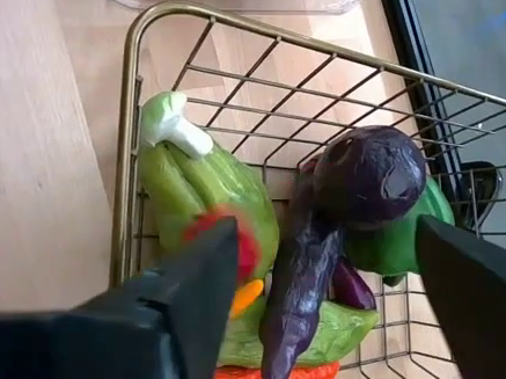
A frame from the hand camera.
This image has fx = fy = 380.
The real-world width of the eggplant @ (372, 170) is close to 6cm.
Between the green pepper @ (379, 249) and the eggplant @ (372, 170), the one lying at greater depth is the green pepper.
